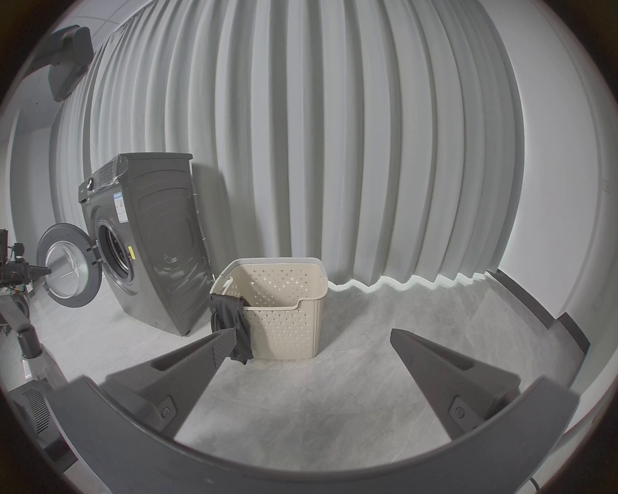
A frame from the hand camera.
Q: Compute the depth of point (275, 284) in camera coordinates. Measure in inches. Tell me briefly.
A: Looking through the camera, point (275, 284) is about 28.7 in away.
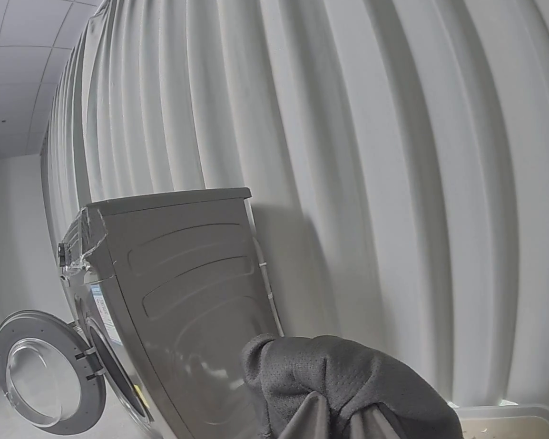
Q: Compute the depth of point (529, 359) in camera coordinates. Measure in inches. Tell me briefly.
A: Looking through the camera, point (529, 359) is about 14.6 in away.
